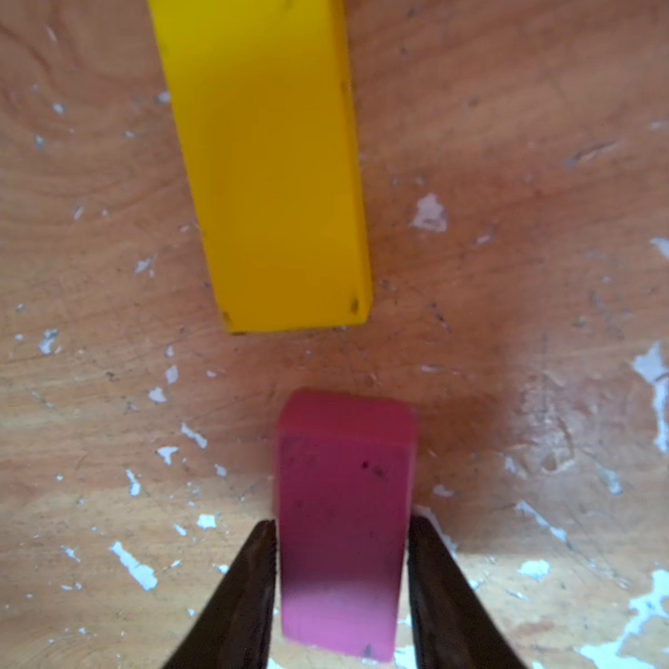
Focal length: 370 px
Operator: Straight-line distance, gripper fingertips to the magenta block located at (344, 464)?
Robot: About 30 millimetres.
